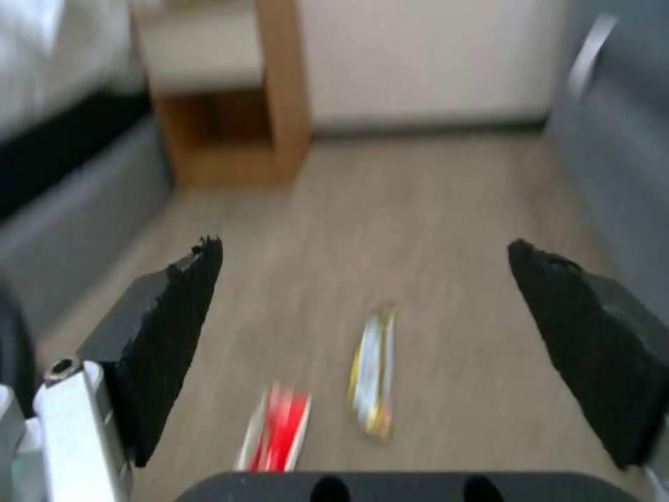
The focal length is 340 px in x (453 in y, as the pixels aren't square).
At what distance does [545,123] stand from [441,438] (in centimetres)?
97.9

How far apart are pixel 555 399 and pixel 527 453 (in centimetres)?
9.6

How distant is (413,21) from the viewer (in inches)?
42.95

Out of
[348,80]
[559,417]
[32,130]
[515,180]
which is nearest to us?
[559,417]

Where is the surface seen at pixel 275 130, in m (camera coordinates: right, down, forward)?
(-0.177, -0.268, 1.000)

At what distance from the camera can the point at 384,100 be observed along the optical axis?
121.5cm

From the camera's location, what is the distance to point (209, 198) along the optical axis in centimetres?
110.9

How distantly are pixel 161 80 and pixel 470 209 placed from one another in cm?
93.0

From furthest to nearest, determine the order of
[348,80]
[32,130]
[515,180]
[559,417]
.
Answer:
[348,80] > [515,180] > [32,130] > [559,417]

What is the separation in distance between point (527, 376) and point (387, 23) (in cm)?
91.5

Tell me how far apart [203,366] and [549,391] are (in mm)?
609

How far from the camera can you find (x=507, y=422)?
51.7 cm

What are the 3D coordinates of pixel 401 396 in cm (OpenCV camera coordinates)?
(11.1, 18.2, 56.7)

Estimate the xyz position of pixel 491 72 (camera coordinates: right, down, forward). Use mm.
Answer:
(510, -440, 1101)

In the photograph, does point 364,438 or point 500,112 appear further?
point 500,112

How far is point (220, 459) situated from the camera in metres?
0.531

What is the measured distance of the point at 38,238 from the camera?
726 millimetres

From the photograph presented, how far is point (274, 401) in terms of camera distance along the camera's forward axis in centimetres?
57.4

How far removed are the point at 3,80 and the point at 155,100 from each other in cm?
38.1

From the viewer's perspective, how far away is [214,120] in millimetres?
1292

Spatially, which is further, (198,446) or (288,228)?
(288,228)

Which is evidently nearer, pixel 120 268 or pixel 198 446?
pixel 198 446

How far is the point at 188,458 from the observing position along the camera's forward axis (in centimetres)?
53.7
